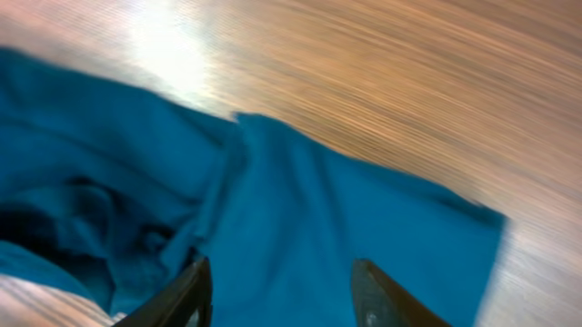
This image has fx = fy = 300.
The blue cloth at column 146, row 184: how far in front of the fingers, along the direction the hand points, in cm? 13.5
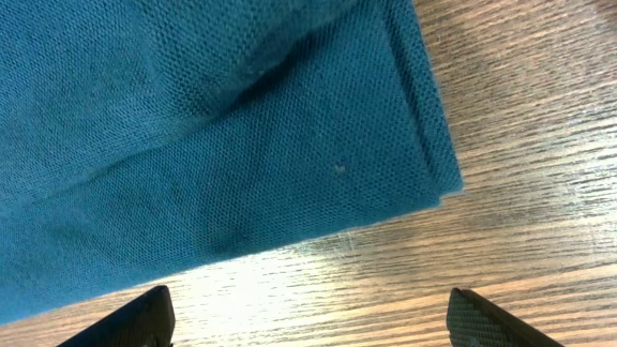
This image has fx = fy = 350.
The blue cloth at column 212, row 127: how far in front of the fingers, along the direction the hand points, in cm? 2.2
